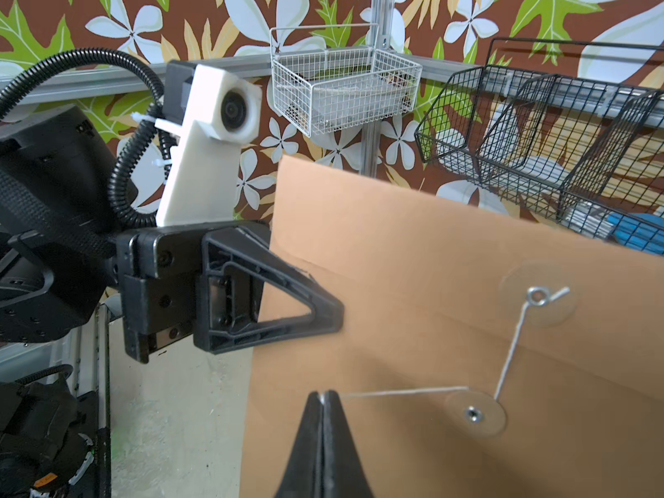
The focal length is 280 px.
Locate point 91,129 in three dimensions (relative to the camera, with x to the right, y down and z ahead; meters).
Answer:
(-0.136, -0.063, 0.152)

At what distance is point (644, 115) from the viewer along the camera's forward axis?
1.147ft

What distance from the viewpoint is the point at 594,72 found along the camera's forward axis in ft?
1.28

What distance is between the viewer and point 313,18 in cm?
56.0

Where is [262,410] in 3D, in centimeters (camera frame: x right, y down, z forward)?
(-4.5, 9.7, 18.0)

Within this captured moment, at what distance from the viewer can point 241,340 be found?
15.1 cm

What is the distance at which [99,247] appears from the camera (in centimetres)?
15.0

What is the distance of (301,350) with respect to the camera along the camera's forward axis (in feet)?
0.51

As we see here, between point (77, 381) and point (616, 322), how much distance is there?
27.59 inches

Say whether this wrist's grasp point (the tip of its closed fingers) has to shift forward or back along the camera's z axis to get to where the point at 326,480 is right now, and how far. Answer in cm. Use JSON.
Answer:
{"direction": "back", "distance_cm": 3.3}

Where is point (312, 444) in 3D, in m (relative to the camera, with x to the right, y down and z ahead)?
(-0.005, 0.046, 0.070)

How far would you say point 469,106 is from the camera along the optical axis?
0.54m

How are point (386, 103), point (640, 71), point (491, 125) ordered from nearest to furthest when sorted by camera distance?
point (640, 71)
point (491, 125)
point (386, 103)

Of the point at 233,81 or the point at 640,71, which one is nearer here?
the point at 233,81

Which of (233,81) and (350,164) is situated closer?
(233,81)

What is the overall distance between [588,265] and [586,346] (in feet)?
0.09

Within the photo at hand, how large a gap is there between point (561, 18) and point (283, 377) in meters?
0.56

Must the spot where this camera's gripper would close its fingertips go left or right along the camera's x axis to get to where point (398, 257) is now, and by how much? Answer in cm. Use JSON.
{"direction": "right", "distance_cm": 3.1}

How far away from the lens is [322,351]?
0.484 feet

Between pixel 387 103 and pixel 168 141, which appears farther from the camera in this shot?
pixel 387 103

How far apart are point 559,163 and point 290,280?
0.52m

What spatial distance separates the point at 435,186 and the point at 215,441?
64.7 cm

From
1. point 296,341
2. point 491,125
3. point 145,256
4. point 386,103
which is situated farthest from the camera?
point 386,103

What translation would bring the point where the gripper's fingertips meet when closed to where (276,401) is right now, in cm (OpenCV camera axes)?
(-3.1, 3.7, 7.7)

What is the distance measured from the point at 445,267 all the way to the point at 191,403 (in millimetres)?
501

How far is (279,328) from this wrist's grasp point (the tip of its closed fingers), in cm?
5.9

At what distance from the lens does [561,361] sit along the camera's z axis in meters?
0.10
